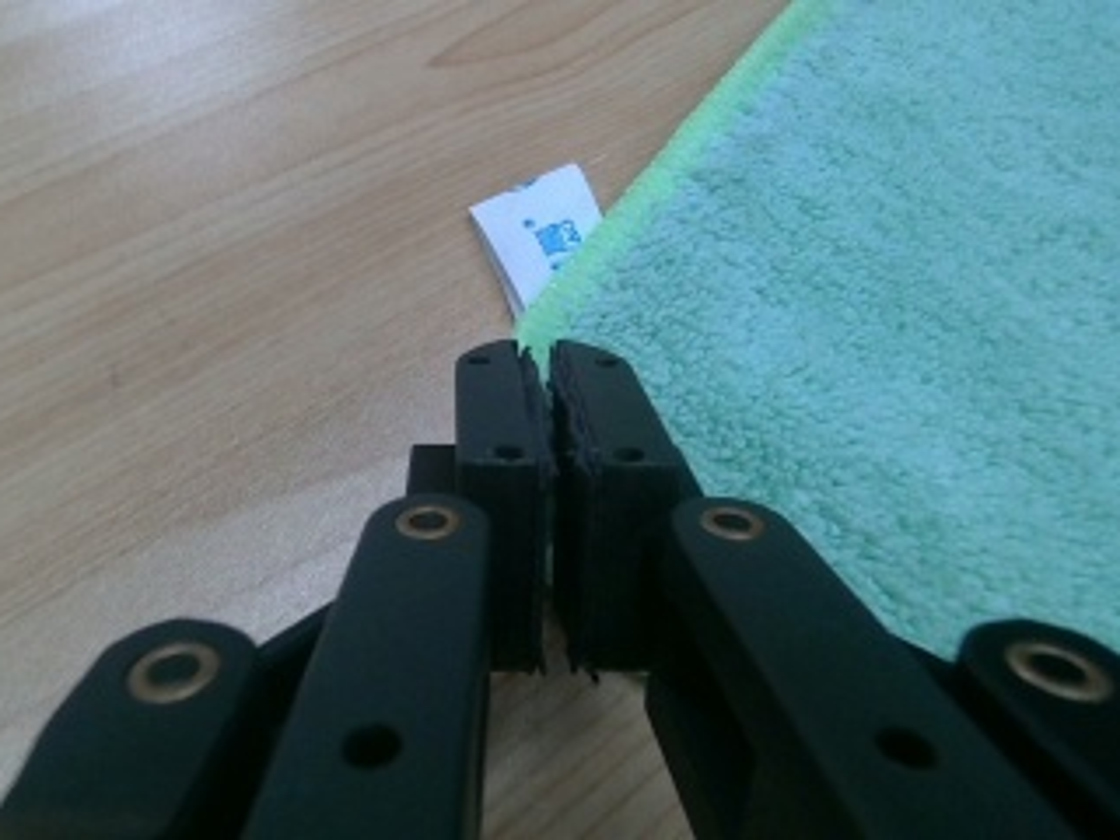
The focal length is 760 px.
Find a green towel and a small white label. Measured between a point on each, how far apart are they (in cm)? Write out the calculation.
Green towel: pixel (901, 271), depth ≈ 12.4 cm
Small white label: pixel (533, 218), depth ≈ 13.3 cm
Offset in the image plane ≈ 6.1 cm
Depth offset = 13.3 - 12.4 = 0.9 cm
Distance = √(offset in the image plane² + depth offset²) = √(6.1² + 0.9²) = 6.2 cm
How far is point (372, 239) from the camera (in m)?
0.128
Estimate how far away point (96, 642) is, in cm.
9.7
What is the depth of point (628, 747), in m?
0.097
